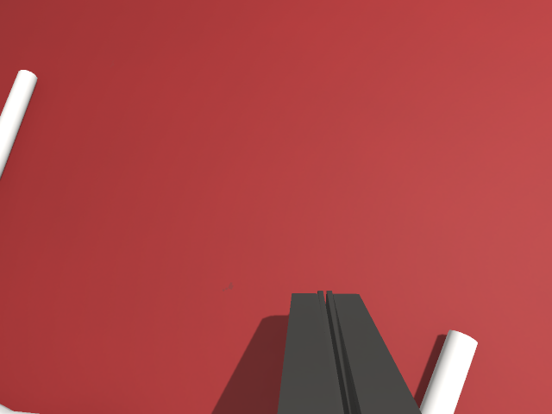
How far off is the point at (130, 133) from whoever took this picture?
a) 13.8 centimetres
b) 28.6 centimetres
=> a)
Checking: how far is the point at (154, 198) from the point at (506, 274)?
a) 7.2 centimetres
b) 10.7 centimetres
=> b)
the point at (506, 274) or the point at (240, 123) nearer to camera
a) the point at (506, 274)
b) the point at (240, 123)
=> a)
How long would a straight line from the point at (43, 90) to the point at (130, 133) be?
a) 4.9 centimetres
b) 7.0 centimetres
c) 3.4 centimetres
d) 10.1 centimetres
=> a)
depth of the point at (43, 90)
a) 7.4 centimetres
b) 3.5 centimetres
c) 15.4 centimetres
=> c)
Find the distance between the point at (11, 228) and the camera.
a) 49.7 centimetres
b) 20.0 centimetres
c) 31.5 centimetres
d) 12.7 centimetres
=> d)
